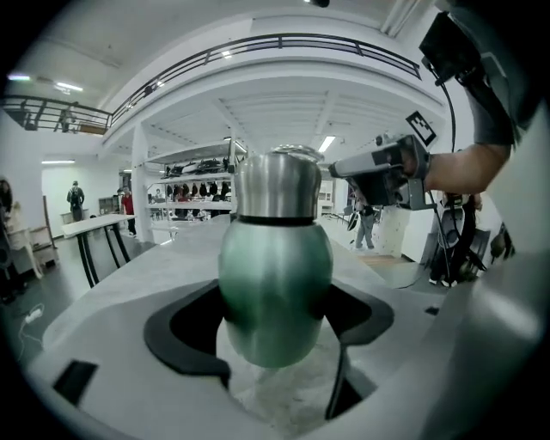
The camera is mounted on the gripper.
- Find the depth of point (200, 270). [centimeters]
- 28 cm
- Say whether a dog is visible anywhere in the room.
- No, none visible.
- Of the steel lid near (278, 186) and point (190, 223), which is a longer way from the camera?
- point (190, 223)
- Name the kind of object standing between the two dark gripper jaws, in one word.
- Flask
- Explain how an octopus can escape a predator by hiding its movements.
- An octopus can squirt a cloud of ink that blocks the predator's view while it swims away.
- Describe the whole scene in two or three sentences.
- A wide-angle view shows a metallic green container with a silver top on a pale surface, framed by dark gripper jaws. An arm on the right holds a dark handheld device near it. Behind are shelves, tables and several people in a large white room with a railed upper level.
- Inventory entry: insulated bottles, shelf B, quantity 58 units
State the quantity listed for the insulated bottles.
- 58 units
